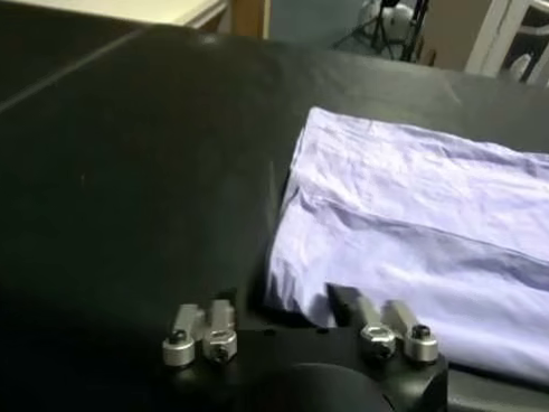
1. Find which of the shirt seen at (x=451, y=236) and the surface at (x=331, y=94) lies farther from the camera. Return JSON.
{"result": "surface at (x=331, y=94)"}
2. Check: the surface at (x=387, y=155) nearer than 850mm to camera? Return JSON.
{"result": true}
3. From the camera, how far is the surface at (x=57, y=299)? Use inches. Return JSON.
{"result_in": 9.0}
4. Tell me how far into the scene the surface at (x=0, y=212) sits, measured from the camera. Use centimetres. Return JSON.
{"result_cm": 28.0}
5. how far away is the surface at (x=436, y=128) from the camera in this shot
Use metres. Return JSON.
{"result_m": 0.461}
